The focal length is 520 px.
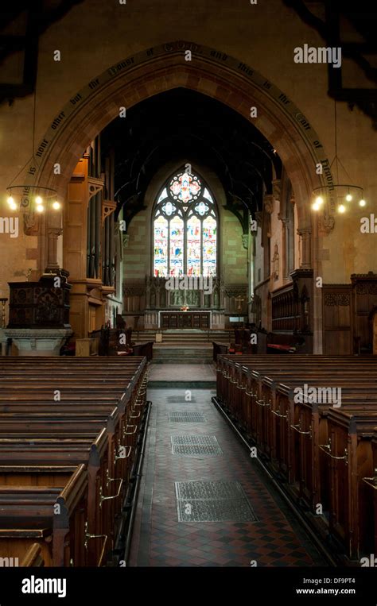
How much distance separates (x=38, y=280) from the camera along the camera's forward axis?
11.8 metres

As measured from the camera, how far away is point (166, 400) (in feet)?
31.1

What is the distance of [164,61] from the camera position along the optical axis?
1267 cm

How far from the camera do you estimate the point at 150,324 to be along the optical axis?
24266 mm

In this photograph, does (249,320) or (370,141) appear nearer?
(370,141)

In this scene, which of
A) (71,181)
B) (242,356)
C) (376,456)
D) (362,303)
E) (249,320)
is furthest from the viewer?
(249,320)

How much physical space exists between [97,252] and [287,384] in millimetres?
11785

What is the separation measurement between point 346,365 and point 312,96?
7.96 m

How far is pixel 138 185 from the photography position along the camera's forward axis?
82.6ft

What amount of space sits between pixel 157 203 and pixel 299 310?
51.0ft

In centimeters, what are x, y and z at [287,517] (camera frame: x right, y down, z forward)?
(74, 159, 387)

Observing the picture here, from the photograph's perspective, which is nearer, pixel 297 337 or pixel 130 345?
pixel 297 337

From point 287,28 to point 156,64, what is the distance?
131 inches

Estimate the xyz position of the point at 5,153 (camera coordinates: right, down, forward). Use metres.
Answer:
(-4.33, -3.55, 12.36)

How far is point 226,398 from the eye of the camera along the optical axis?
8500 millimetres

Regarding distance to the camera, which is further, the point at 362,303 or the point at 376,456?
the point at 362,303

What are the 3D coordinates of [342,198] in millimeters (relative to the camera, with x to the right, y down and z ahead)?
(3612, -2464, 12227)

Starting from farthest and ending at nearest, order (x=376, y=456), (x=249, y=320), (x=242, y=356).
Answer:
(x=249, y=320) > (x=242, y=356) > (x=376, y=456)

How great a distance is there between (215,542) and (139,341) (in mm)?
16219

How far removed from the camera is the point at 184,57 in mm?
12664

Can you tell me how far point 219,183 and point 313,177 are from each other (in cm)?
1480

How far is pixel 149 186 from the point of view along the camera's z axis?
86.8ft

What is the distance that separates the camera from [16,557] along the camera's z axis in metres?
1.54
